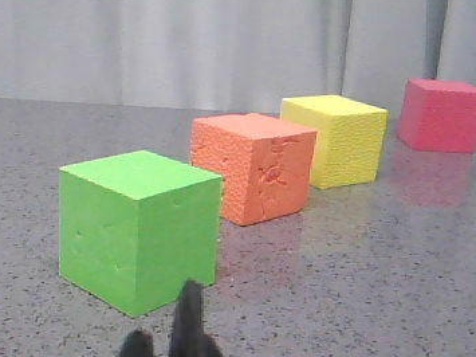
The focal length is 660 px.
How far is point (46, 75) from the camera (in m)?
0.751
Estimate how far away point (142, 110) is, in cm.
74.2
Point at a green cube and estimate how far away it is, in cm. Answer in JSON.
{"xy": [141, 210], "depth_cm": 29.8}
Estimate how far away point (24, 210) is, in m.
0.440
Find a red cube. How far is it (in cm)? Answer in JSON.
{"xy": [441, 112], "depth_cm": 63.3}
